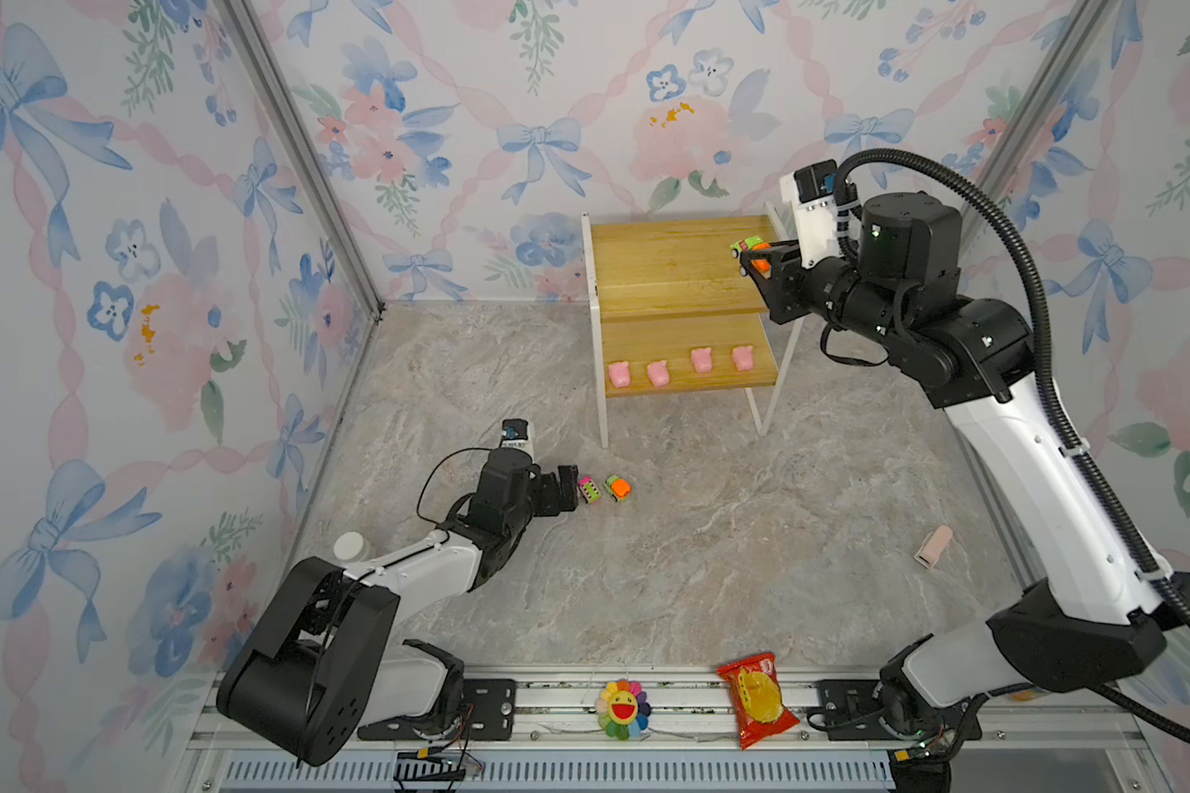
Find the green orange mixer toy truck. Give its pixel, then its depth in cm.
(619, 488), 93.3 cm
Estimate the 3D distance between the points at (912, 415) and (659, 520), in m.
0.52
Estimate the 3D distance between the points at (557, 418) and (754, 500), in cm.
37.3
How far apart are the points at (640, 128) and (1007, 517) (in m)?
0.92
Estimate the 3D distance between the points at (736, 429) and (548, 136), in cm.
60.9
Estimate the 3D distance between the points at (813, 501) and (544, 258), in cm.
68.5
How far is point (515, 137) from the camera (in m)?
0.97
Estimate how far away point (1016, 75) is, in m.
0.88
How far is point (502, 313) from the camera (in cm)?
121.2
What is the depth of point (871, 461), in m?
0.99
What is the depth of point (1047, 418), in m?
0.41
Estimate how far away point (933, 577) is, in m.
0.87
